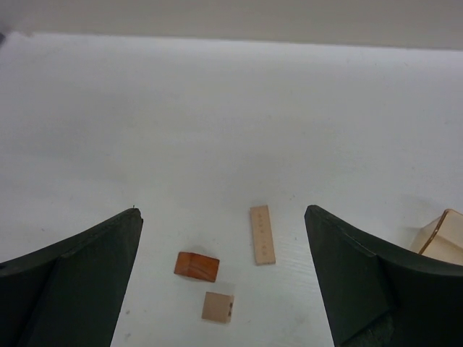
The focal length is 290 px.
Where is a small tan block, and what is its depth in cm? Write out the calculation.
Position in the image: (218, 307)
Edge pixels: (204, 305), (230, 310)
Size in the image = √((230 - 204)² + (310 - 305)²) = 26 px
True size ≈ 3.2 cm
Distance from the camera = focal length · true size / size in the image = 290 · 3.2 / 26 = 35.7 cm
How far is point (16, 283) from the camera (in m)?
0.06
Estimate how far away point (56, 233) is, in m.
0.44
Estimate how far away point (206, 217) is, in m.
0.41
